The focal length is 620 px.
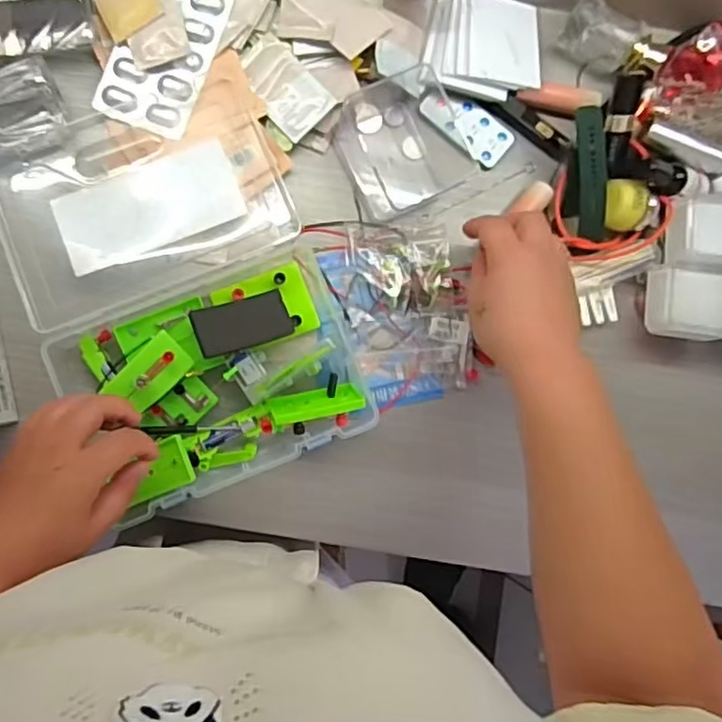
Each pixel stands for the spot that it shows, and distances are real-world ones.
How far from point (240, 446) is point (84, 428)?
154mm

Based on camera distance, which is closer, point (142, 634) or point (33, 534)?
point (142, 634)

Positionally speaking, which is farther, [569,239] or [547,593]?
[569,239]

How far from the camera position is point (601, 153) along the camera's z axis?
55.0 cm

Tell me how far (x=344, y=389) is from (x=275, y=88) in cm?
26.4

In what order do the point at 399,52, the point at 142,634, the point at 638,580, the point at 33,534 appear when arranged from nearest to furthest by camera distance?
1. the point at 142,634
2. the point at 33,534
3. the point at 638,580
4. the point at 399,52

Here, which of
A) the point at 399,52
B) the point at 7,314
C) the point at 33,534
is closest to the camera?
the point at 33,534

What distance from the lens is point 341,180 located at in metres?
0.550

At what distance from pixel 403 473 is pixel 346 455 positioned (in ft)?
0.179

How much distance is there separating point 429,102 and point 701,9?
25.2 centimetres

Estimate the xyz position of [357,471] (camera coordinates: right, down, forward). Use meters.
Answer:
(-0.010, 0.097, 0.572)

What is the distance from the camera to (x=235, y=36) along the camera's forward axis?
20.12 inches

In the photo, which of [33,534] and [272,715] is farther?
[33,534]

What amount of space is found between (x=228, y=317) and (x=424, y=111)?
0.256 m

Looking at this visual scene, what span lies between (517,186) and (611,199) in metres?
0.076

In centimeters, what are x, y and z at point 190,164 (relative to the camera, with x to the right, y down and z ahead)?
(-14.4, -16.4, 49.4)

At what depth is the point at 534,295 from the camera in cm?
45.4

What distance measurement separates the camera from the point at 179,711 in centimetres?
23.9

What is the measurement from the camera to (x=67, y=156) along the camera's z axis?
48.7 centimetres

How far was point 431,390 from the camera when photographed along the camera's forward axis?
55.0 cm

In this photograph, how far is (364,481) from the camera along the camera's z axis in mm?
574

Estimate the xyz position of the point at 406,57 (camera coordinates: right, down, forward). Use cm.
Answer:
(3.4, -26.4, 54.7)

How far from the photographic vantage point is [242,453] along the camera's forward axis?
1.683 feet
